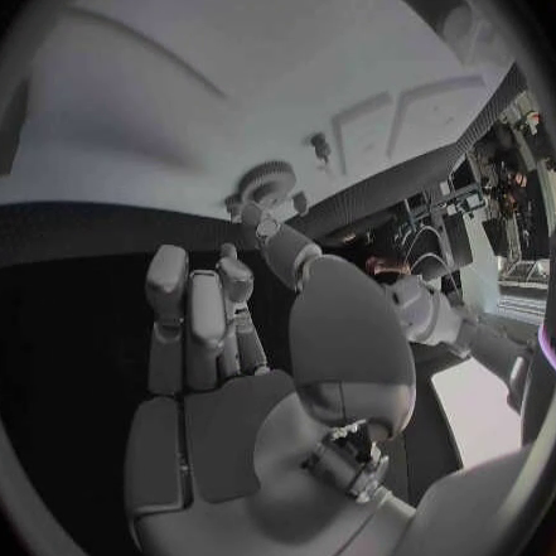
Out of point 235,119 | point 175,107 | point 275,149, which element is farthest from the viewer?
point 275,149

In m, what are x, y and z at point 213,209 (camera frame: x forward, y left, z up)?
(0.188, 0.077, 0.066)

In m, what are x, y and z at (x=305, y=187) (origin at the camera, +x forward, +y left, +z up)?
(0.220, -0.039, 0.100)

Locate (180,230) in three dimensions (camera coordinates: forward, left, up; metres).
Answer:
(0.205, 0.132, 0.052)

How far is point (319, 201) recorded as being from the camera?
0.958 ft

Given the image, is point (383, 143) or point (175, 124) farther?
point (383, 143)

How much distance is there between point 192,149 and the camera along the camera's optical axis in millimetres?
95

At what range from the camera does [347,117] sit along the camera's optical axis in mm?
106

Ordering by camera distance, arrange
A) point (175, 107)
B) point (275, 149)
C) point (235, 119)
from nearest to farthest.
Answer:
point (175, 107) → point (235, 119) → point (275, 149)

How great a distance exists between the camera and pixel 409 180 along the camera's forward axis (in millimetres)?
323

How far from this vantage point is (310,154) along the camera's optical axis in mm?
151

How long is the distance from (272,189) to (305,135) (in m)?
0.051

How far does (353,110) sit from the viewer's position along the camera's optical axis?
0.101 m

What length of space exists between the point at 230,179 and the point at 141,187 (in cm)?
8.0

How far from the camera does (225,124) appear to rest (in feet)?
0.288

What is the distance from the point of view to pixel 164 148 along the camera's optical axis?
0.082m

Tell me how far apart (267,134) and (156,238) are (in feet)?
0.610

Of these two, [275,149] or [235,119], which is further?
[275,149]

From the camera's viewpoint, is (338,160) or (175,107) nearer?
(175,107)

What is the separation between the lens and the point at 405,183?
1.116 ft

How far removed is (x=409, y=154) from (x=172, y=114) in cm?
30.1

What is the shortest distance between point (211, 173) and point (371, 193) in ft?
1.224

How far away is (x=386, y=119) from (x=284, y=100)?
0.335 ft
